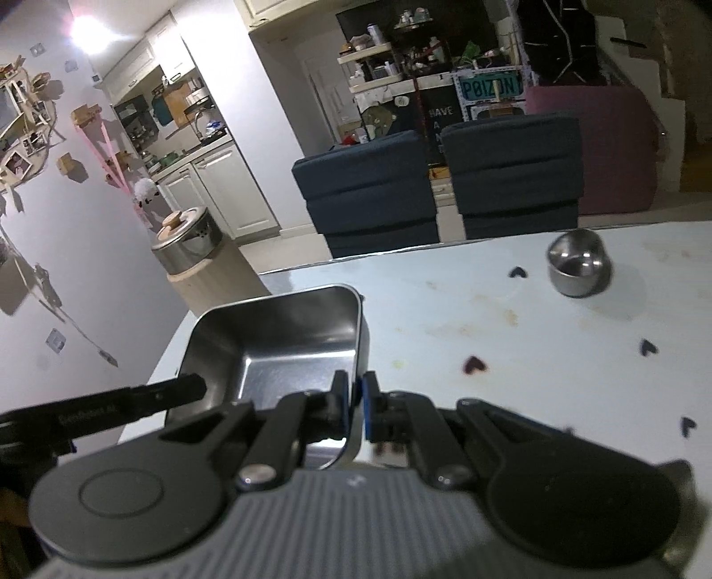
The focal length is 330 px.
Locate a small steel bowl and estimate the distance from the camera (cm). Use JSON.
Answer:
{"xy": [576, 265], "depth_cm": 39.5}

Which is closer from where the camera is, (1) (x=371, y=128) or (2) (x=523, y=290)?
(2) (x=523, y=290)

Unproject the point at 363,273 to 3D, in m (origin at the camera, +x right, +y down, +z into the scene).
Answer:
(0.004, -0.052, 0.557)

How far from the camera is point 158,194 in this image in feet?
3.18

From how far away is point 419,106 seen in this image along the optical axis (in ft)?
5.37

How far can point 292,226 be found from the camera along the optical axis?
2.36 metres

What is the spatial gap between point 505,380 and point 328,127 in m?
2.32

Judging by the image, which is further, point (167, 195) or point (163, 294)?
point (167, 195)

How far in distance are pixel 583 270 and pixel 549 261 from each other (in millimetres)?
56

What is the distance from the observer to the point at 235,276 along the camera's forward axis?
503 millimetres

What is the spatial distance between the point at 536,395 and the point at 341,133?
233.5cm

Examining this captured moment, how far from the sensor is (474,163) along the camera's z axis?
0.74 metres

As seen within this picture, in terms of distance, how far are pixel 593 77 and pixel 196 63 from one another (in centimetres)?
231.7

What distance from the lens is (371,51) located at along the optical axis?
1455 mm

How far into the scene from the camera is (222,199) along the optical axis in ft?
7.62

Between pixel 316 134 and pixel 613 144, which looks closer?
pixel 613 144

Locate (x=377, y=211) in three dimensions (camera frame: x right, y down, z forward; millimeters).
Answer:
(45, -263, 906)

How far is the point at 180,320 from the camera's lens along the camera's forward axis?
1.07 m
